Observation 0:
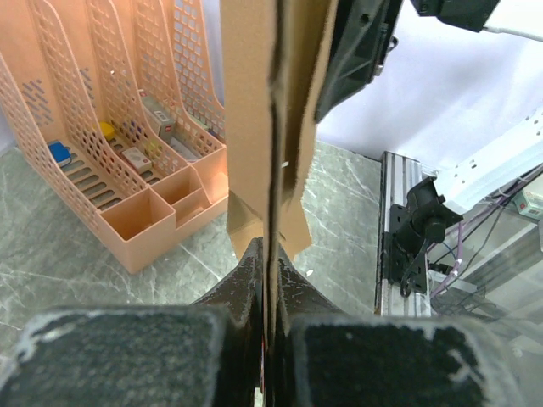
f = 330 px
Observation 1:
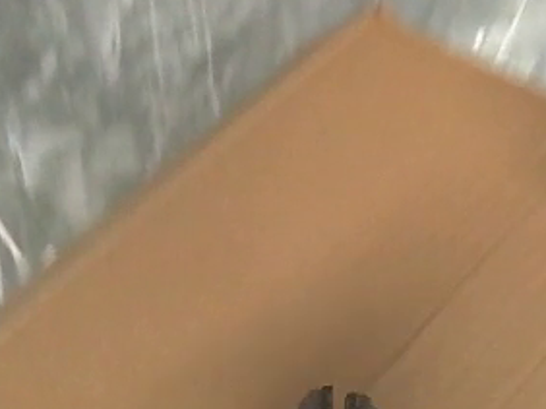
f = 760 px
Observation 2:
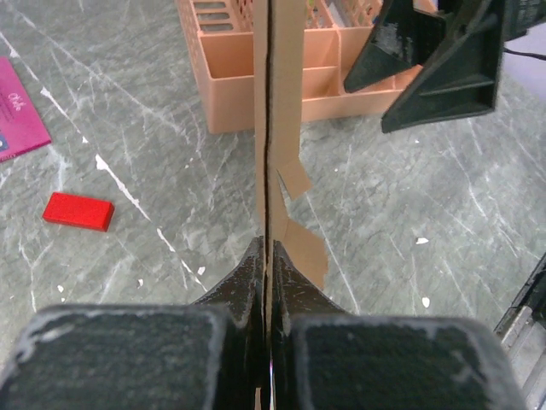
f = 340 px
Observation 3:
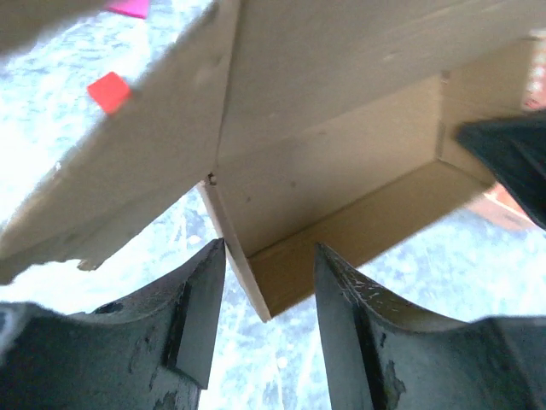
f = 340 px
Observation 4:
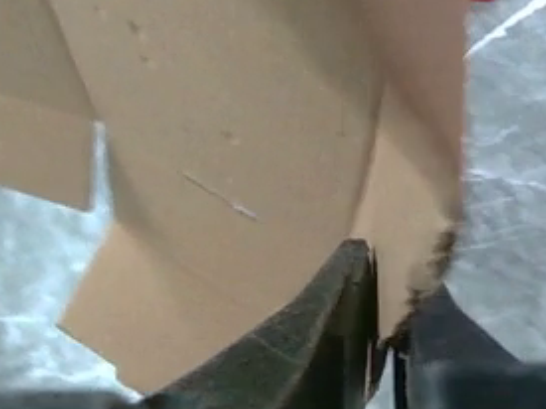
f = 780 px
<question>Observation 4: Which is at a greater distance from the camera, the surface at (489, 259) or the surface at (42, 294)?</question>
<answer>The surface at (42, 294) is deeper.</answer>
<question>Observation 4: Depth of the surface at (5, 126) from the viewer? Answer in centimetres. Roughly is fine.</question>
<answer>Somewhere near 27 centimetres.</answer>
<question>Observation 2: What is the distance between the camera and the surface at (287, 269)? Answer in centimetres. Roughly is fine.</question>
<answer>The camera is 11 centimetres from the surface at (287, 269).</answer>
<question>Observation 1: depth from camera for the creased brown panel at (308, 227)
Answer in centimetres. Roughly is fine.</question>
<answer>I'd say 21 centimetres.</answer>
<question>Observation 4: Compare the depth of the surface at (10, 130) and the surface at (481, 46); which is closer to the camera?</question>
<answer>That would be the surface at (10, 130).</answer>
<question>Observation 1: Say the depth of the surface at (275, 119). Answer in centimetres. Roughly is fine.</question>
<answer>Roughly 25 centimetres.</answer>
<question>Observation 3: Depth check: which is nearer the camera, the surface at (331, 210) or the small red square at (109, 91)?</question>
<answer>The surface at (331, 210) sits closer.</answer>
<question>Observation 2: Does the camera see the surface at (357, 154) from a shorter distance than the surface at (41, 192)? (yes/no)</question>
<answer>no</answer>
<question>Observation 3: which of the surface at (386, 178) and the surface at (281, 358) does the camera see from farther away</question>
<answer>I think the surface at (281, 358).</answer>
